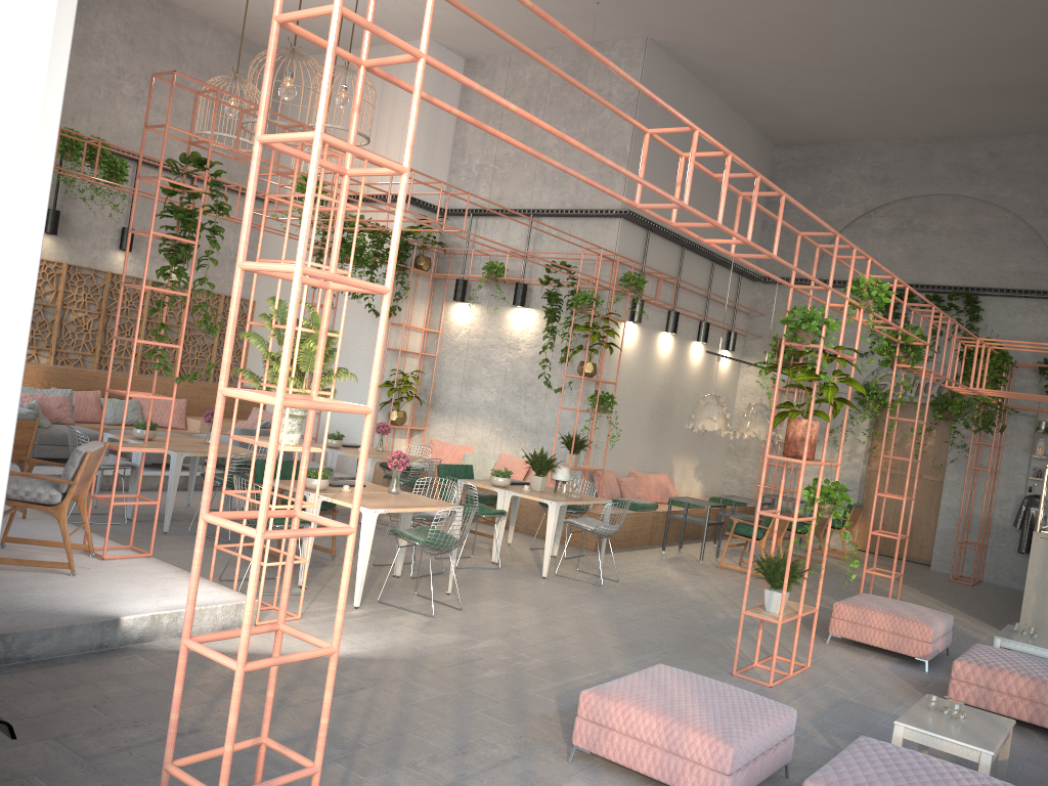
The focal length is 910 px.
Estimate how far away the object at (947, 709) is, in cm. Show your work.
Endpoints: (929, 700), (966, 713)
Real span ≈ 23.2 cm
Span in pixels = √((966 - 929)² + (713 - 700)²) = 39 px
Depth = focal length · real span / span in pixels = 910 · 23.2 / 39 = 541.3 cm
